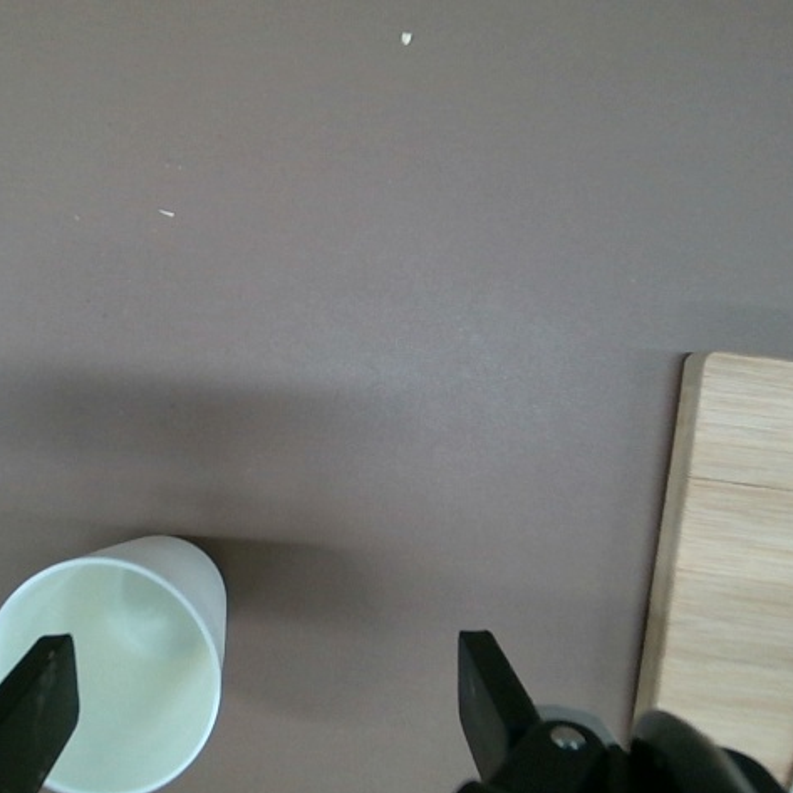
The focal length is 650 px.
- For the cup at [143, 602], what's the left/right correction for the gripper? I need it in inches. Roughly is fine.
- 2 in to the left
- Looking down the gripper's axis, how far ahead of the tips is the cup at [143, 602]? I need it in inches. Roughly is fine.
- approx. 4 in
